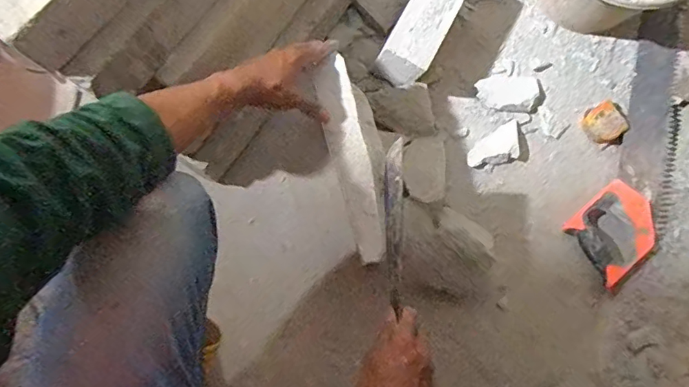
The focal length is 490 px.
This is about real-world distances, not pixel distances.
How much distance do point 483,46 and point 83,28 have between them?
2.131 feet

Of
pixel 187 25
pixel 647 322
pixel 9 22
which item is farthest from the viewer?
pixel 647 322

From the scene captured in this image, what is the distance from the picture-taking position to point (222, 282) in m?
0.824

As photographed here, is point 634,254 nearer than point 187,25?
No

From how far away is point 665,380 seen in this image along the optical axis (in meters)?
0.693

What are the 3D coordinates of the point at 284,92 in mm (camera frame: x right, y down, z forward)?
(-70, -118, 568)

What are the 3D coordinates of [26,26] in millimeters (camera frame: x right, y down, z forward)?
(-320, -168, 490)

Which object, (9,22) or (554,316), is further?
(554,316)

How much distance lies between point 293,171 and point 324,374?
32.7 cm

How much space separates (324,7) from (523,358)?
25.77 inches

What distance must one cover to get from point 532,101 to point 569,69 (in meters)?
0.100

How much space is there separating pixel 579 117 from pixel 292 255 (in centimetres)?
54.9

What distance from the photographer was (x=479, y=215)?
0.832m

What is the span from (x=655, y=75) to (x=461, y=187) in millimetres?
396

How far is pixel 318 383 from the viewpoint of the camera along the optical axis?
2.581 feet

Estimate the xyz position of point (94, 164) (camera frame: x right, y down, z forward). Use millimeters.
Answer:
(-193, -23, 380)

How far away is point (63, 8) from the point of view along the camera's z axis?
0.500 meters

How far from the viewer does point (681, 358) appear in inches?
26.97

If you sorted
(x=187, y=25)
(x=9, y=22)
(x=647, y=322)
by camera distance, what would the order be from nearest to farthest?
(x=9, y=22) < (x=187, y=25) < (x=647, y=322)

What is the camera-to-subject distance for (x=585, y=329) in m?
0.769

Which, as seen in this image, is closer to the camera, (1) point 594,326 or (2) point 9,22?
(2) point 9,22

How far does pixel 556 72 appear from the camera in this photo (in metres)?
0.862

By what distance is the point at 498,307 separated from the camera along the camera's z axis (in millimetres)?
815
